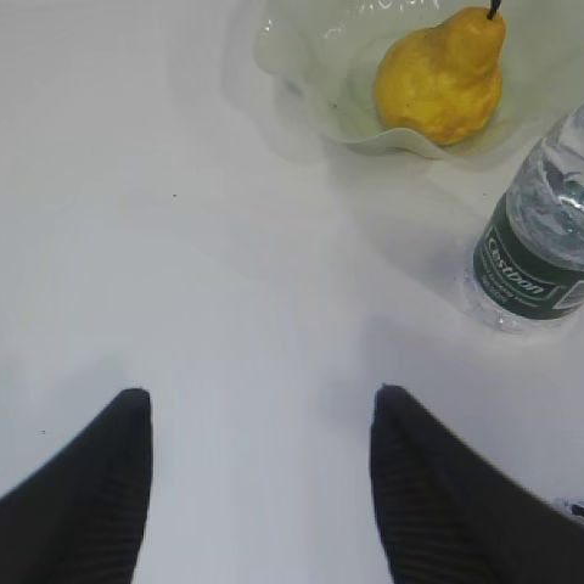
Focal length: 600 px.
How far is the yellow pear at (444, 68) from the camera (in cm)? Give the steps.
Real span ≈ 6.6 cm
Edge pixels: (427, 29), (473, 132)
Span in pixels = √((473 - 427)² + (132 - 29)²) = 113 px
Depth = focal length · real span / span in pixels = 600 · 6.6 / 113 = 35.0 cm
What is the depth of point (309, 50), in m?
0.412
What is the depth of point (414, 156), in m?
0.385
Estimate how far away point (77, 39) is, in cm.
45.4
